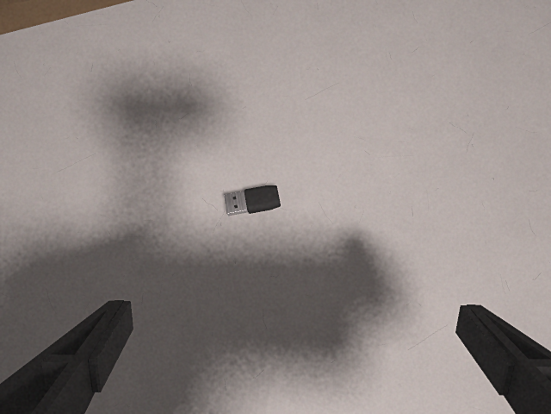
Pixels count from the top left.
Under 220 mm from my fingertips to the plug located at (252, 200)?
Yes
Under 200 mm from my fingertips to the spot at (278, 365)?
Yes
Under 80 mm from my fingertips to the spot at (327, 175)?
No
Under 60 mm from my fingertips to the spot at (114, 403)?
No
